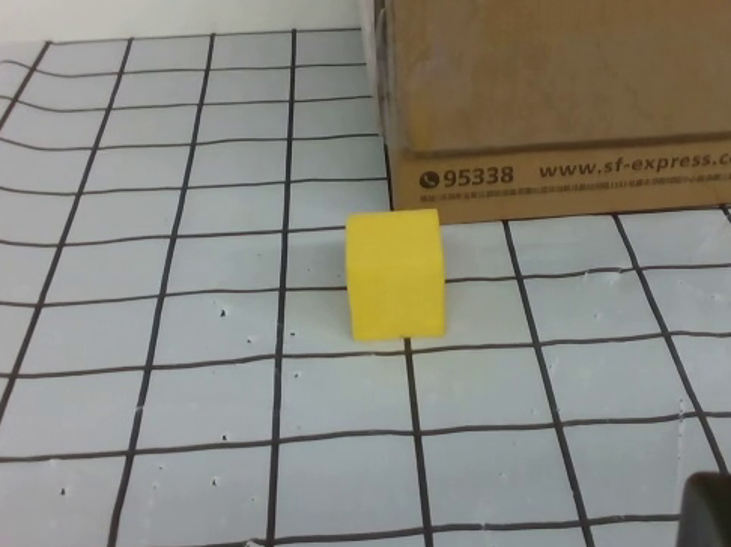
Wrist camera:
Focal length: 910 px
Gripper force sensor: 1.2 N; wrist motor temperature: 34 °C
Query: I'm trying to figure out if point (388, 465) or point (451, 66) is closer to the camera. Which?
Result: point (388, 465)
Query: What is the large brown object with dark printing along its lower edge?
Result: It is a cardboard box.
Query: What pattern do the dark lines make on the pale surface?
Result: A grid of squares
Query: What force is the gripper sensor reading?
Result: The gripper force sensor reads 1.2 N.
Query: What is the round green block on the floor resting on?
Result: The block is actually yellow and cube-shaped, and it rests on a pale surface marked with dark grid lines.
